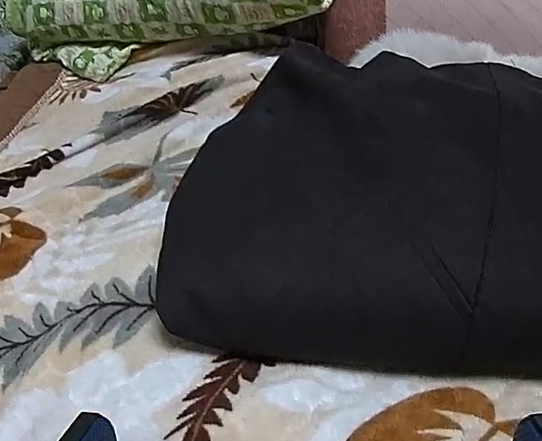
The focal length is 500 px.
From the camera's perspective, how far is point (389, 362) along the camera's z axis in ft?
0.771

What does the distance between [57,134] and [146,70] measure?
168 mm

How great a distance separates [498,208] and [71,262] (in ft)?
0.920

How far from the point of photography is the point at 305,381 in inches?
9.66

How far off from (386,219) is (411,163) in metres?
0.037

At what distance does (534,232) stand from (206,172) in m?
0.197

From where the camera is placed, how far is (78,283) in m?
0.321

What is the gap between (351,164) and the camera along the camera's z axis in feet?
0.885

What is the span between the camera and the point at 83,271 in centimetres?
33.2

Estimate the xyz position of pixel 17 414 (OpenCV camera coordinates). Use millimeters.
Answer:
(-138, 98, 227)

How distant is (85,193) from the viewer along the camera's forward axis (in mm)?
425

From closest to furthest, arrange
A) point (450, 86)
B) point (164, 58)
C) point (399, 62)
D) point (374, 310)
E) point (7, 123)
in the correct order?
point (374, 310) < point (450, 86) < point (399, 62) < point (7, 123) < point (164, 58)

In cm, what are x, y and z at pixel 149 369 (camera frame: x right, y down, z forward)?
(-6.9, 8.1, 26.2)

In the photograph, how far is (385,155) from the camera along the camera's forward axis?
26.3 cm

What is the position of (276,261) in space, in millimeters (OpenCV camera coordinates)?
(3, 20, 248)

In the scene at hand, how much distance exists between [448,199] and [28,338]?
0.261 meters

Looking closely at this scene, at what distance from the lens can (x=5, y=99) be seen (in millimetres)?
673

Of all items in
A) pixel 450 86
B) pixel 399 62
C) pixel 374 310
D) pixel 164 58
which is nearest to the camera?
pixel 374 310

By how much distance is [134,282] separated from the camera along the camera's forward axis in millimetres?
313

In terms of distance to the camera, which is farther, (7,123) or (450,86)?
(7,123)

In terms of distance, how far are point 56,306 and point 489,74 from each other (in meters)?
0.329

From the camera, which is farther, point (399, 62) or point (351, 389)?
point (399, 62)

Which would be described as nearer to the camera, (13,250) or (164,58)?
(13,250)
